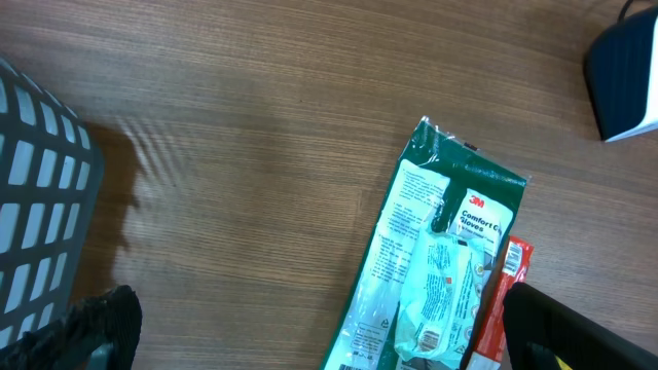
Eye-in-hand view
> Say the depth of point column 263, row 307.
30.5 cm
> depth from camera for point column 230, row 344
29.8 cm
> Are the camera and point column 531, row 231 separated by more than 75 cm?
no
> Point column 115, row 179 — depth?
29.5 cm
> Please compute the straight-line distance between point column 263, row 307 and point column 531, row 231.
28.5 cm
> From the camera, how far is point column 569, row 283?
35.4 cm
